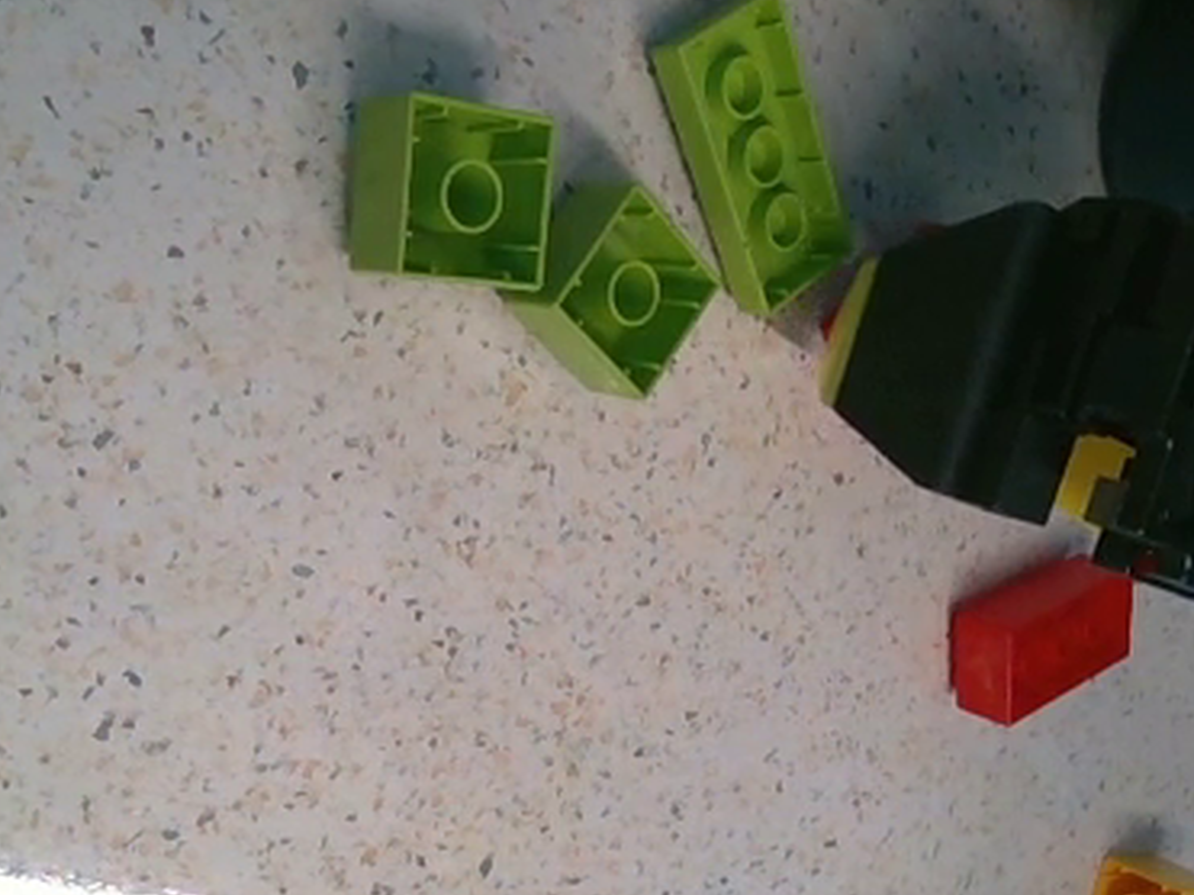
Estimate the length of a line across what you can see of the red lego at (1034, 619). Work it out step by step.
True span ≈ 3.7 cm
Edges: (1017, 581), (1066, 689)
Apparent span = √((1066 − 1017)² + (689 − 581)²) = 119 px
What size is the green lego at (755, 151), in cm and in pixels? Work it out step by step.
True span ≈ 6.4 cm
Edges: (712, 19), (801, 288)
Apparent span = √((801 − 712)² + (288 − 19)²) = 283 px
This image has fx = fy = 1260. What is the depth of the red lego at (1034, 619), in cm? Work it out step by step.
Depth = focal length × true span ÷ apparent span = 1260 × 3.7 ÷ 119 = 39.2 cm
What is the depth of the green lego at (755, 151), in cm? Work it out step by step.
Depth = focal length × true span ÷ apparent span = 1260 × 6.4 ÷ 283 = 28.5 cm
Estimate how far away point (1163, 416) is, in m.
0.225
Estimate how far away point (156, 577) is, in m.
0.231
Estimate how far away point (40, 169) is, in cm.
20.3
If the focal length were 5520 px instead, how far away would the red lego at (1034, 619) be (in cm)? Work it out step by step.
Depth = focal length × true span ÷ apparent span = 5520 × 3.7 ÷ 119 = 171.6 cm
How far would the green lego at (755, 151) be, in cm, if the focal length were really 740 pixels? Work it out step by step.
Depth = focal length × true span ÷ apparent span = 740 × 6.4 ÷ 283 = 16.7 cm
